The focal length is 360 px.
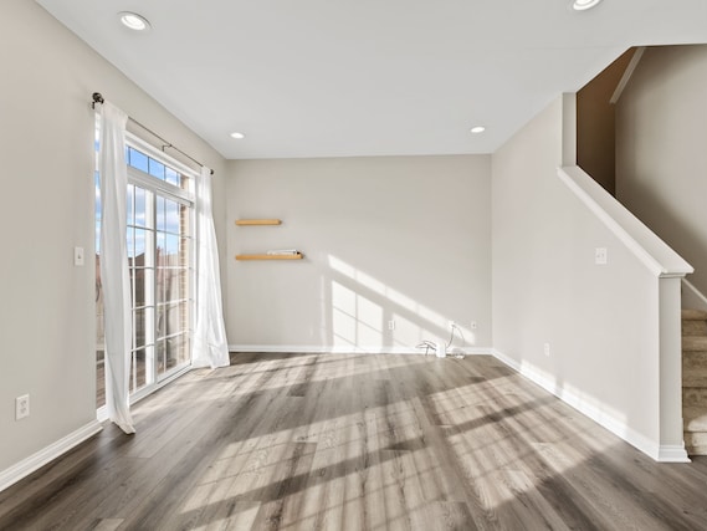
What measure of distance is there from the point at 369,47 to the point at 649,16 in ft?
5.40

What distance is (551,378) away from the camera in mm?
3378

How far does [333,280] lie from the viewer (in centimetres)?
477

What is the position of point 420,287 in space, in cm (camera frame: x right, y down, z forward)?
(86, 29, 475)

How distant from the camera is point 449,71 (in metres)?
2.75

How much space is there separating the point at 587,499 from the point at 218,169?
4.61 metres

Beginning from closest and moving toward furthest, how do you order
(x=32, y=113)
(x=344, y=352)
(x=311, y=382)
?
1. (x=32, y=113)
2. (x=311, y=382)
3. (x=344, y=352)

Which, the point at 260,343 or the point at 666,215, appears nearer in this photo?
the point at 666,215

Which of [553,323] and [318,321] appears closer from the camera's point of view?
[553,323]

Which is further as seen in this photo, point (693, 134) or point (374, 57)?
point (693, 134)

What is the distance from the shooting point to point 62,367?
2.09 m

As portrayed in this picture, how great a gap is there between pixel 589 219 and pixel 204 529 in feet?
10.4

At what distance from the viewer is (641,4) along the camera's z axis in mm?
2114

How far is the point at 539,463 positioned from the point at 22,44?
3684 mm

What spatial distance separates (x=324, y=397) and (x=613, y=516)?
203 centimetres

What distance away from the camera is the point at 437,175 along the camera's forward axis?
15.7 feet

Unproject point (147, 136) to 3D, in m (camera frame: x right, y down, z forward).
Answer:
(-1.76, -1.10, 3.00)

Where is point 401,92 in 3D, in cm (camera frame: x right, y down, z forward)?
(40, -145, 305)

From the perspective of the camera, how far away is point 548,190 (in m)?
3.42

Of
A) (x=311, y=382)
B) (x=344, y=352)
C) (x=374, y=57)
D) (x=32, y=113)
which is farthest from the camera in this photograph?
(x=344, y=352)

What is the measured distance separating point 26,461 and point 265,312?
9.94 feet

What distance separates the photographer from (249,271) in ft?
15.8

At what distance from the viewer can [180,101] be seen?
3.12 meters
